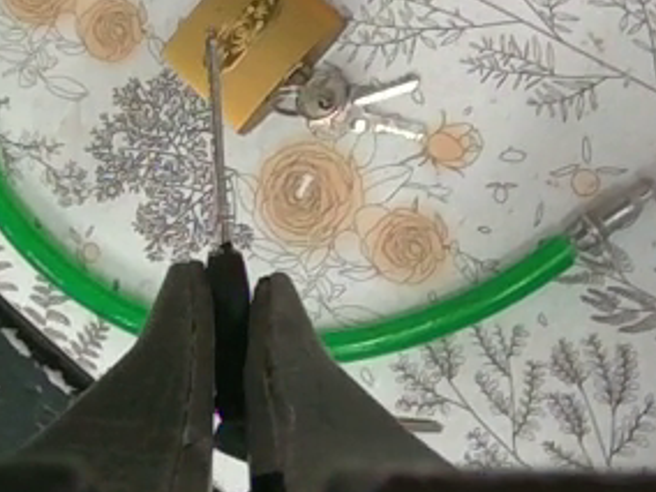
Q: Can you tell how far the spot at (266,151) is from the camera?
A: Around 14.8 in.
Q: Distance from camera to the spot at (550,93): does it exceed 7 in?
A: Yes.
Q: What depth does the camera see the spot at (474,229) at?
A: Around 14.0 in.
Q: The spot at (624,5) — depth?
A: Around 13.6 in.
Q: Give an estimate of the distance between the spot at (488,338) and the spot at (116,303).
A: Around 5.5 in.
Q: What's the depth of the spot at (116,303) in this frame?
A: Around 15.0 in.
